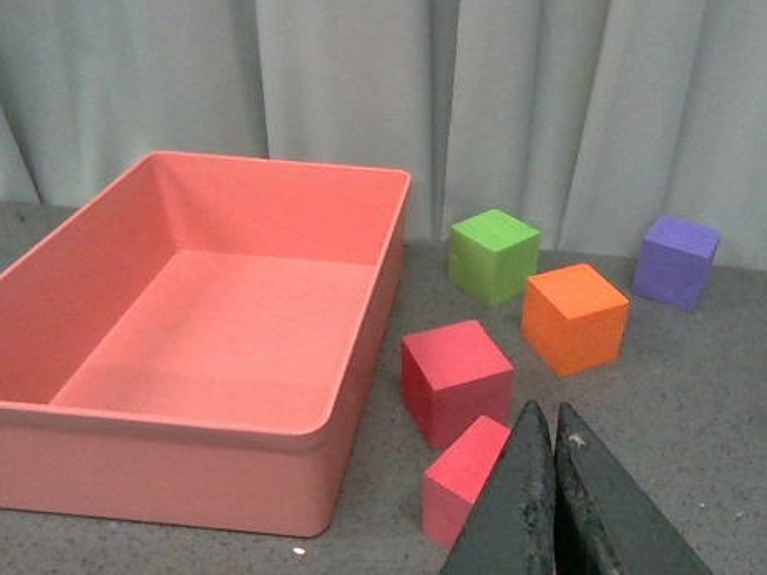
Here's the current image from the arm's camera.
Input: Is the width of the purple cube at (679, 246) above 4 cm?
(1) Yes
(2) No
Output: (1) Yes
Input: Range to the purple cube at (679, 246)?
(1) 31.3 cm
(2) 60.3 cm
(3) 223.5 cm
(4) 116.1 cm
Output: (2) 60.3 cm
